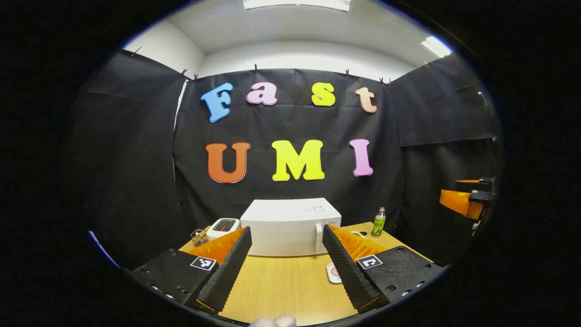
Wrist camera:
Which is the closer of the two, the surface at (x=253, y=205) or the surface at (x=191, y=94)?
surface at (x=253, y=205)
Are the camera and the surface at (x=390, y=229) separated by more than 200 cm?
Nope.
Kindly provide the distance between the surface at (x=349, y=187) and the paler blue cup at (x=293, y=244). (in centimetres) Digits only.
Not found.
Depth estimate for the white microwave, please. (in centimetres) Digits only.
49.0
